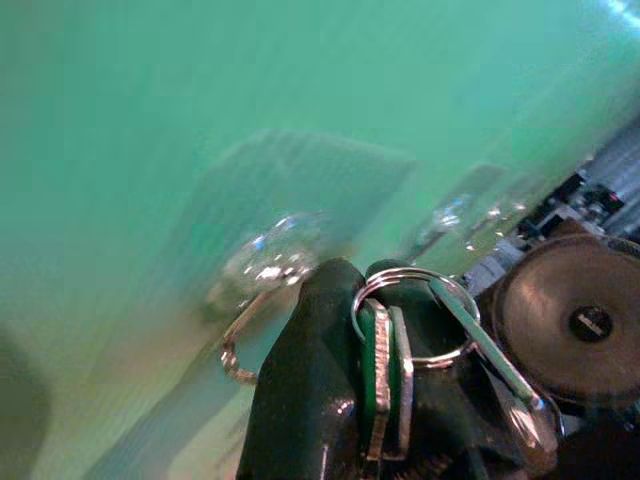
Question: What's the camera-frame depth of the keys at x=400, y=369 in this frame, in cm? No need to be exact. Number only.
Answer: 6

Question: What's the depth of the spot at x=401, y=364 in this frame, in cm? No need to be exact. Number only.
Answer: 6

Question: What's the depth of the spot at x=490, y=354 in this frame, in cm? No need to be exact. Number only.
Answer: 7

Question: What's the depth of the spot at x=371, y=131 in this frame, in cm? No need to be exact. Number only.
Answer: 7

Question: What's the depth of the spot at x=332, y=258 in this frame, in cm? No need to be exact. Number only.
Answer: 9

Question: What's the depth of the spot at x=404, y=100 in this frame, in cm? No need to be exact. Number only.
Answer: 7

